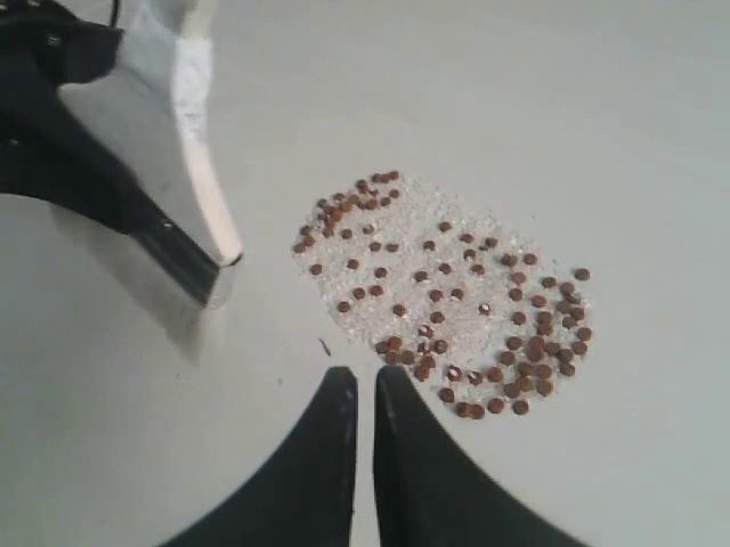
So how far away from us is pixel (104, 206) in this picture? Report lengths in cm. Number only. 18.1
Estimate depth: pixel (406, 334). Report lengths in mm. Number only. 328
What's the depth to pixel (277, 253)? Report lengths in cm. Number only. 39.1
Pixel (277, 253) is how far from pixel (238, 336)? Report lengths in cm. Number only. 6.8
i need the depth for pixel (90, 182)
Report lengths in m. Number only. 0.179
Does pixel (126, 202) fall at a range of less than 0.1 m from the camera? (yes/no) no
